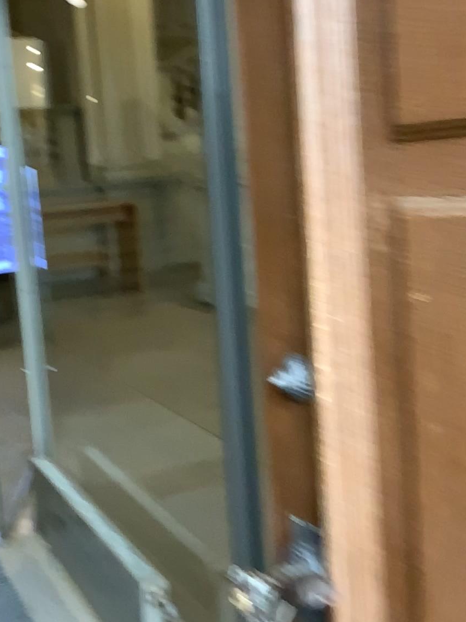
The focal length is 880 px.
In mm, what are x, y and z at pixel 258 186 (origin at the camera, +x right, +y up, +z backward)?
(33, 157, -1110)

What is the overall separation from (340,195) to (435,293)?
17 cm

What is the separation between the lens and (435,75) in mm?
843

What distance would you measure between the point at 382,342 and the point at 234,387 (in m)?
0.97

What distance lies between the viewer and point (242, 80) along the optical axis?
3.76 ft

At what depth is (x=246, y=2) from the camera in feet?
3.53

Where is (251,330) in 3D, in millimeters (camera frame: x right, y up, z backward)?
(34, -37, -1691)

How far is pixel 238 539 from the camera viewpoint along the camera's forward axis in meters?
1.94

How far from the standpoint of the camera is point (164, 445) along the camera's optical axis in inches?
188

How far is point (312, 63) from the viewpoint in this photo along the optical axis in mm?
973

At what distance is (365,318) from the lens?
1.00 metres

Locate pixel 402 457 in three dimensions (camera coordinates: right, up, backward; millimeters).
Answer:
(186, -161, -980)

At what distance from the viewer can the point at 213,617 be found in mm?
2540

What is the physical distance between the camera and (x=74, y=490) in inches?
123
